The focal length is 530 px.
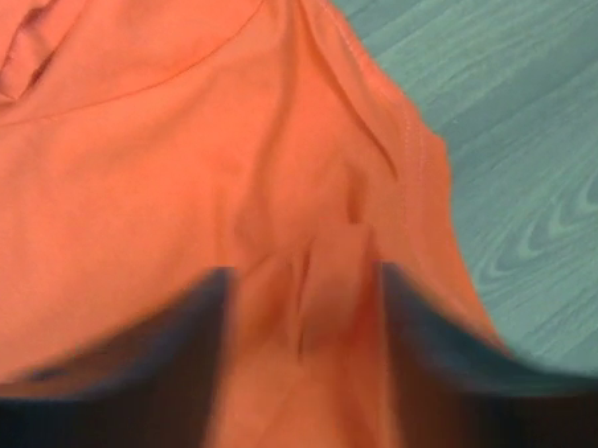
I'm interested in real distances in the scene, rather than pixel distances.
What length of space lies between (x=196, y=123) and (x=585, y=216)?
0.682 ft

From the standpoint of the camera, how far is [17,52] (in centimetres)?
23.6

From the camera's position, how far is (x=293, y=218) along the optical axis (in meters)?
0.25

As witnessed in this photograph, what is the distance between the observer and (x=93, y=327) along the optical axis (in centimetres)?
23.0

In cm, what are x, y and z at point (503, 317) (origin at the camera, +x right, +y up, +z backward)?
(10.3, -4.7, -26.1)

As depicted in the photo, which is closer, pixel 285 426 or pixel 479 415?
pixel 479 415

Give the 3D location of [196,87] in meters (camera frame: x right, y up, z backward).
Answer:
(-0.048, 0.064, -0.246)

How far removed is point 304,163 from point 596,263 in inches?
6.48

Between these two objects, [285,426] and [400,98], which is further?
[400,98]

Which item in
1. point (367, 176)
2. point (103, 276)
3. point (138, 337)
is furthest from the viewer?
point (367, 176)

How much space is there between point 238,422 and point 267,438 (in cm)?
1.5

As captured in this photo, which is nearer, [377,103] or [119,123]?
[119,123]

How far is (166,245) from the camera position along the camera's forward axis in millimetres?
238

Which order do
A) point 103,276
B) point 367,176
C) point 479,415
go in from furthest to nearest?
1. point 367,176
2. point 103,276
3. point 479,415

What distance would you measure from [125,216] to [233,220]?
1.89 inches

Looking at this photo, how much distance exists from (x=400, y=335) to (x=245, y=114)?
169mm

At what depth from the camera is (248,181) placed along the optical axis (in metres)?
0.25

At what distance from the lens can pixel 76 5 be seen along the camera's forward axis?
241 mm

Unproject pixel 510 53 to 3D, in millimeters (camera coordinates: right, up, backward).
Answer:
(114, 92, -275)

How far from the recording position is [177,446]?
9.5cm

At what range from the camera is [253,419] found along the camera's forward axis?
237 millimetres

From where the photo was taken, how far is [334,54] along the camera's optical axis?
0.830ft

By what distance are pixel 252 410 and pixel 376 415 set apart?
0.06 meters
